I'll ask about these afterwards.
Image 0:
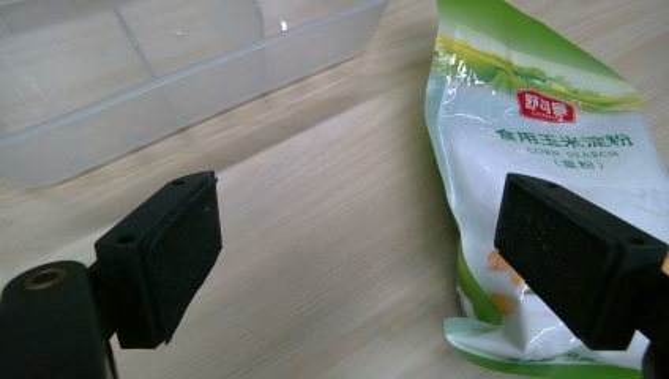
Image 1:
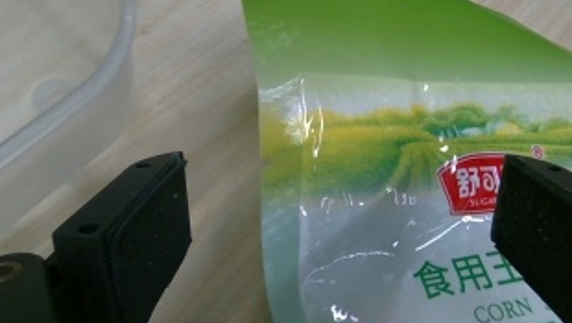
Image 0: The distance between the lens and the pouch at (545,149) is 181 mm.
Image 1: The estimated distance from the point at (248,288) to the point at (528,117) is 108 mm.
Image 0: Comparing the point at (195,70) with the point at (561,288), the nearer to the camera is the point at (561,288).
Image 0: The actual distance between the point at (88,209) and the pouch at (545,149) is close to 234 mm.
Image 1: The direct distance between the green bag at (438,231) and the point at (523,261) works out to 29 mm.
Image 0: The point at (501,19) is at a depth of 202 mm.
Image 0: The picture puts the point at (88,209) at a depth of 165 mm.
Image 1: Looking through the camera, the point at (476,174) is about 121 mm away.
